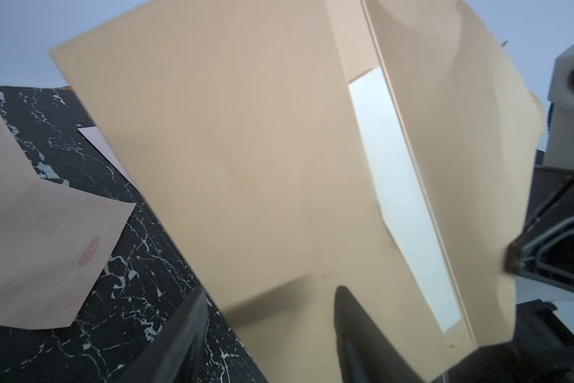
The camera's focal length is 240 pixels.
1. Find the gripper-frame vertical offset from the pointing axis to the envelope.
up 7.5 cm
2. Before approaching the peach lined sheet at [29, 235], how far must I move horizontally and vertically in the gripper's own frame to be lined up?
left 23.0 cm, then down 7.0 cm
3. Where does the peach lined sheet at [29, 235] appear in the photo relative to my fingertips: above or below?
above
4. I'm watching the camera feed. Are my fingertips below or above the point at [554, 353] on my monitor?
above
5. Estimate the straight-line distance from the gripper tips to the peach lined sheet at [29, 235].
26.5 cm
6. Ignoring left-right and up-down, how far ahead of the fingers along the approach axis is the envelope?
1.9 cm
